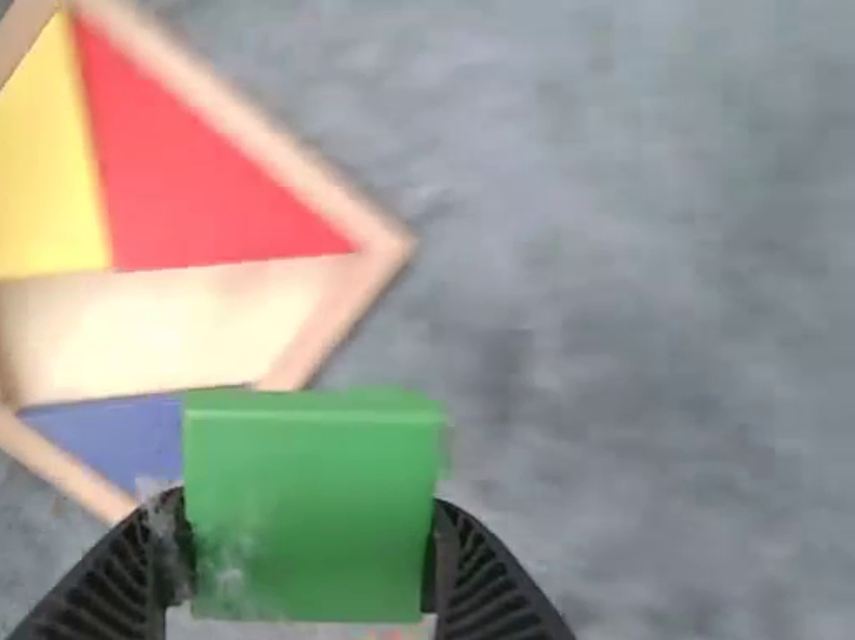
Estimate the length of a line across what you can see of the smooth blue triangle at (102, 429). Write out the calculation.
True size ≈ 2.4 cm
Edge pixels: (99, 400), (108, 478)
Apparent size = √((108 − 99)² + (478 − 400)²) = 79 px
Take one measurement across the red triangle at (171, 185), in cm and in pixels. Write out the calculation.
True size ≈ 4.6 cm
Edge pixels: (113, 255), (217, 131)
Apparent size = √((217 − 113)² + (255 − 131)²) = 162 px
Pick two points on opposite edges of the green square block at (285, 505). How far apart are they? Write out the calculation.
True size ≈ 3.8 cm
Edge pixels: (185, 505), (432, 505)
Apparent size = 432 − 185 = 247 px
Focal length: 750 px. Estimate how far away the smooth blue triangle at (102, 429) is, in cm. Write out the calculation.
Depth = focal length × true size / apparent size = 750 × 2.4 / 79 = 22.8 cm
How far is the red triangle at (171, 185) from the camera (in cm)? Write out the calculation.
Depth = focal length × true size / apparent size = 750 × 4.6 / 162 = 21.3 cm
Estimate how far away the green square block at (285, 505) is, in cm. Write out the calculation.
Depth = focal length × true size / apparent size = 750 × 3.8 / 247 = 11.5 cm
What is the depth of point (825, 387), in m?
0.24
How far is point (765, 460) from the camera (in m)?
0.24
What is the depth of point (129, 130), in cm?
21.2
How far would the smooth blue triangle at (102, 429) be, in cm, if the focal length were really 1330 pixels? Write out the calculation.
Depth = focal length × true size / apparent size = 1330 × 2.4 / 79 = 40.4 cm
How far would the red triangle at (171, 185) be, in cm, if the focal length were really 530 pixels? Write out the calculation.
Depth = focal length × true size / apparent size = 530 × 4.6 / 162 = 15.0 cm
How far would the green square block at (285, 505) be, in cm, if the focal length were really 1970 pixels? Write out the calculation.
Depth = focal length × true size / apparent size = 1970 × 3.8 / 247 = 30.3 cm
